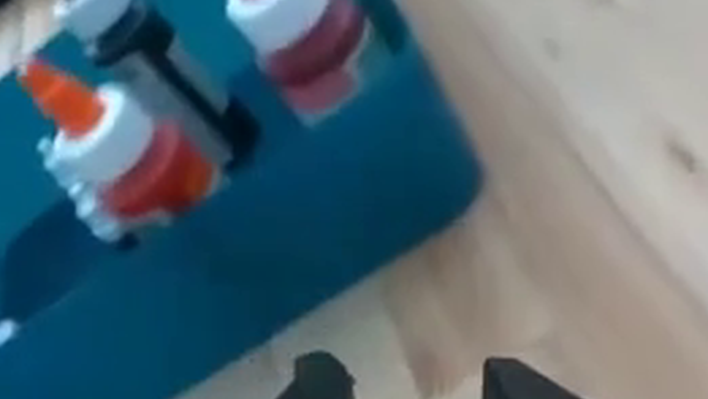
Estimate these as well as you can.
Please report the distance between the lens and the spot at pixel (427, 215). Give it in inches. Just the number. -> 11.2
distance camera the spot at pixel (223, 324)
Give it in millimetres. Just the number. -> 295
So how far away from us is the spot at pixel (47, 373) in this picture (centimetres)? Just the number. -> 28.5
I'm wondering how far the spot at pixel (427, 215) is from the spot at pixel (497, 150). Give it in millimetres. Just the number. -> 39
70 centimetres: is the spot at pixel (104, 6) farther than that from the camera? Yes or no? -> no
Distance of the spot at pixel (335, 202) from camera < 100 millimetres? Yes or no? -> no
